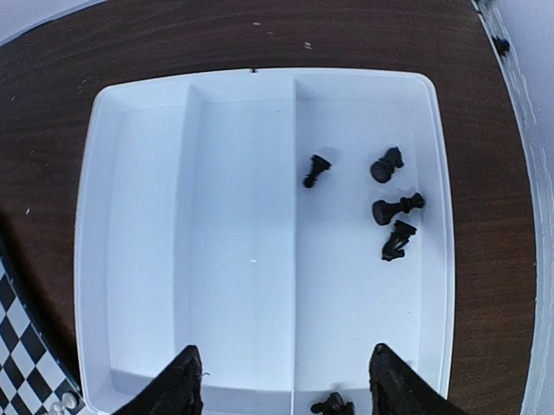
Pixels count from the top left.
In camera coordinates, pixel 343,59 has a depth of 9.7 in.
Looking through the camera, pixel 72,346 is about 8.1 in away.
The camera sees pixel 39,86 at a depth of 10.3 in.
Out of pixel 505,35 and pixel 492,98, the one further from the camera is pixel 505,35.
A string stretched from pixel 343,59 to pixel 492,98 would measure 6.4 in.
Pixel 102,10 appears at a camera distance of 11.0 in.
